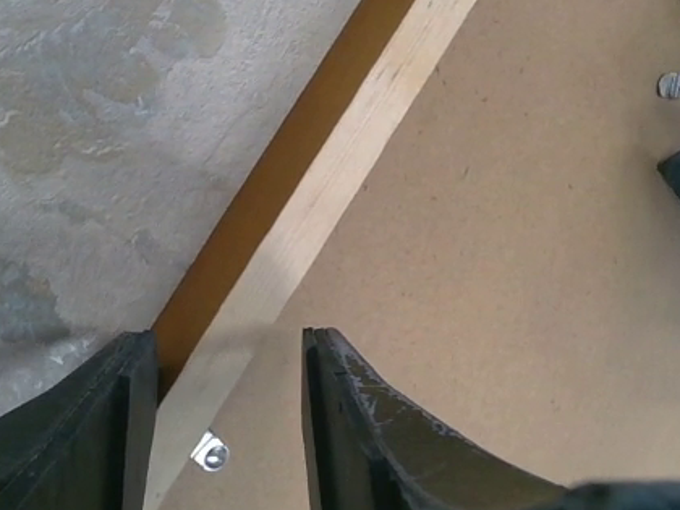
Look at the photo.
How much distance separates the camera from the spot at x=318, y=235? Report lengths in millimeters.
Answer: 158 millimeters
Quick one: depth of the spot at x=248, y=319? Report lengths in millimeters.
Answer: 155 millimeters
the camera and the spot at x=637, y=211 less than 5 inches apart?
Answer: No
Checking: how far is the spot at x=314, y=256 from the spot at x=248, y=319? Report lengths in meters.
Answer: 0.02 meters
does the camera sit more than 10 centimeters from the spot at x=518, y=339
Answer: Yes
